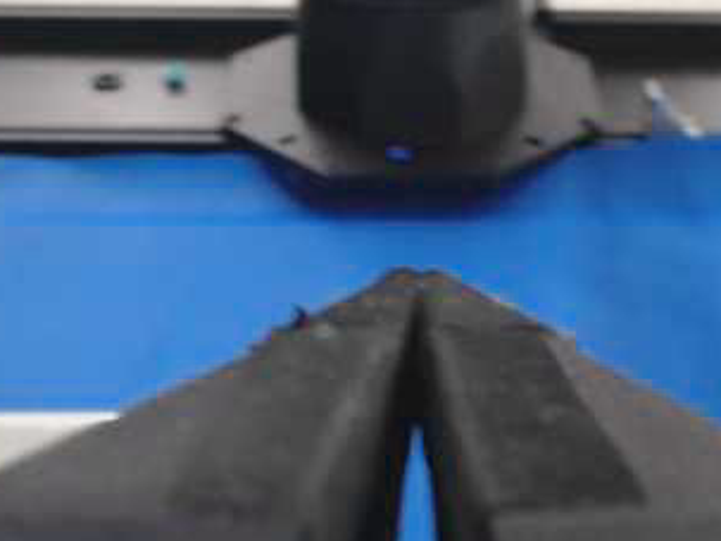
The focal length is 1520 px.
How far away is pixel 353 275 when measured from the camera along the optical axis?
2.189ft

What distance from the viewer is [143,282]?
665 millimetres

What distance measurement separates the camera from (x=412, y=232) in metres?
0.697

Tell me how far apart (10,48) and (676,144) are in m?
0.372

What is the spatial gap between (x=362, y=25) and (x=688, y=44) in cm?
25.1

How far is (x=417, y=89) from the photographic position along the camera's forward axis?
0.714 m

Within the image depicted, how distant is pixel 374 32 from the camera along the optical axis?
2.302ft

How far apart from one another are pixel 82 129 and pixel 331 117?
0.428 feet

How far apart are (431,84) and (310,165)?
69 mm

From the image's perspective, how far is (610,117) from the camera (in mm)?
791

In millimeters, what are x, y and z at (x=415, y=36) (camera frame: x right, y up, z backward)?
(25, 108, -699)

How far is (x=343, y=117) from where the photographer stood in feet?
2.413

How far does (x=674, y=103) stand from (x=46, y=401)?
71.8 cm

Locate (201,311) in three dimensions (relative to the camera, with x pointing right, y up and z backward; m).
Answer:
(-0.068, -0.017, -0.647)

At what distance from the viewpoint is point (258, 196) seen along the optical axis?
28.56 inches

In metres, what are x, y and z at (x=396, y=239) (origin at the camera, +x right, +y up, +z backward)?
(0.016, 0.014, -0.693)

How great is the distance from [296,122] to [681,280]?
207mm

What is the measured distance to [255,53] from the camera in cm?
81.2
